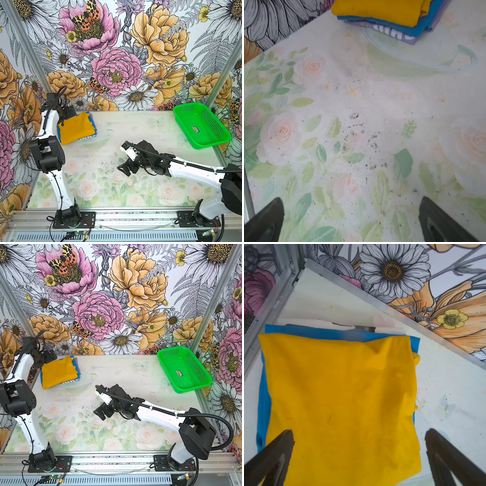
vertical offset of the yellow t-shirt at (381, 6) from the tool axis in the end effector's frame?
(A) 17 centimetres up (B) 17 centimetres down
Answer: A
Please estimate how far the blue t-shirt at (419, 25) lies ahead of the gripper tips along its pointing axis.
(A) 55 centimetres (B) 101 centimetres (C) 30 centimetres
Answer: C
How far in front of the tool tip does the yellow t-shirt at (381, 6) sit along the gripper's pointing direction, ignoring sideways offset?
(A) 12 centimetres (B) 20 centimetres (C) 49 centimetres (D) 31 centimetres
Answer: D
left or right for the blue t-shirt at (419, 25)
(A) right (B) left
Answer: A
Please tell me if, in the camera image, the end effector must shift up or down to be aimed at the blue t-shirt at (419, 25).
(A) up (B) down
Answer: A
